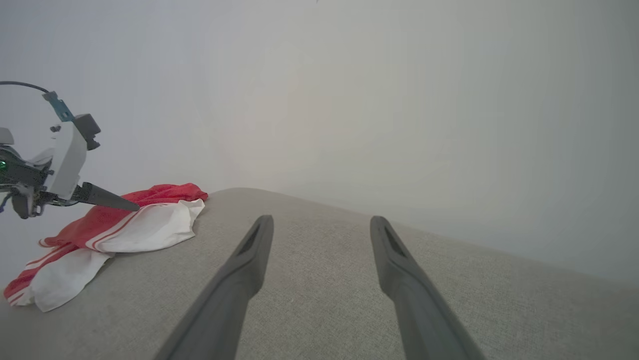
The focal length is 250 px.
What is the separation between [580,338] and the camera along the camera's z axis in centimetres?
17.6

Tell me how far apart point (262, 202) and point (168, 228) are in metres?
0.164

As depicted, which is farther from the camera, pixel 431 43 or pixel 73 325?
pixel 431 43

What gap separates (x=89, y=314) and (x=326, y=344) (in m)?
0.265

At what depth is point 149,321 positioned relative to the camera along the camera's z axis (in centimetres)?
23.8

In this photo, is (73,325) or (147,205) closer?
(73,325)

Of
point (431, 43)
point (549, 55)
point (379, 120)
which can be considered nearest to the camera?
point (549, 55)

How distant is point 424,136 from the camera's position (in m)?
0.421

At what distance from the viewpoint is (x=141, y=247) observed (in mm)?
343

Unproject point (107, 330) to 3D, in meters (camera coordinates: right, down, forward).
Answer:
(-0.207, 0.149, 0.235)

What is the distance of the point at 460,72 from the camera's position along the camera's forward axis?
1.155 ft

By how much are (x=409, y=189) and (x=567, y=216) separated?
0.226m

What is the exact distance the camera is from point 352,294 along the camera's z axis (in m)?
0.239

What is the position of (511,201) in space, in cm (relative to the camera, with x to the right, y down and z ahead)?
(29.8, 3.4, 37.3)

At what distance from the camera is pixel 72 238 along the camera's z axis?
32.6cm

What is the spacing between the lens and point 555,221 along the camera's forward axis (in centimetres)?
34.4

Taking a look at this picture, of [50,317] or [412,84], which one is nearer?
[50,317]

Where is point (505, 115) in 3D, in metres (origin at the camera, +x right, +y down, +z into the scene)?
(0.263, -0.089, 0.338)

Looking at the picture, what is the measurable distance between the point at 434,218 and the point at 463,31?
1.007 feet

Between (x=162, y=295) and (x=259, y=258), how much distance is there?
0.257m

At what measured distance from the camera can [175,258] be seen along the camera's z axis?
33.3 cm

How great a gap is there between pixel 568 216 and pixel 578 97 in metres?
0.162

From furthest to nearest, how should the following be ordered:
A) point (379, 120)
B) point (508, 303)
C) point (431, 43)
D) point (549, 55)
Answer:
point (379, 120), point (431, 43), point (549, 55), point (508, 303)
